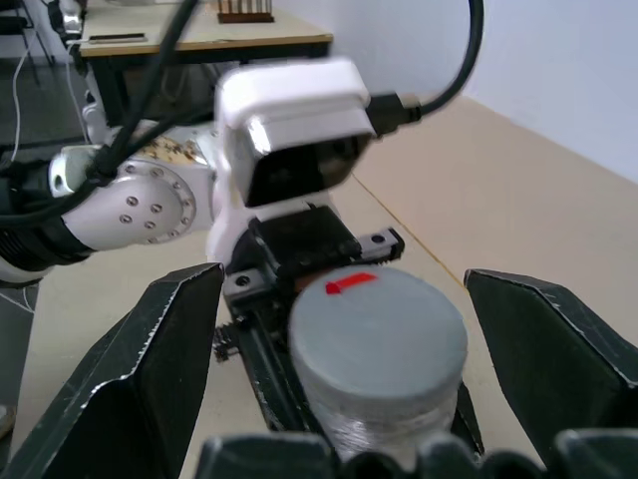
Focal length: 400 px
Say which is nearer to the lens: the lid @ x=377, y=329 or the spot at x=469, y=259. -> The lid @ x=377, y=329 is closest.
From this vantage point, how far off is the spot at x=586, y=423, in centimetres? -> Roughly 6.4 cm from the viewpoint.
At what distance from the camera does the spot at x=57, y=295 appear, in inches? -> Estimated at 14.4 in.
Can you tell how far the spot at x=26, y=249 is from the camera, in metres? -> Its depth is about 0.218 m.
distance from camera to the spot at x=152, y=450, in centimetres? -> Close to 6.3 cm.
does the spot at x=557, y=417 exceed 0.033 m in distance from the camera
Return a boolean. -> True
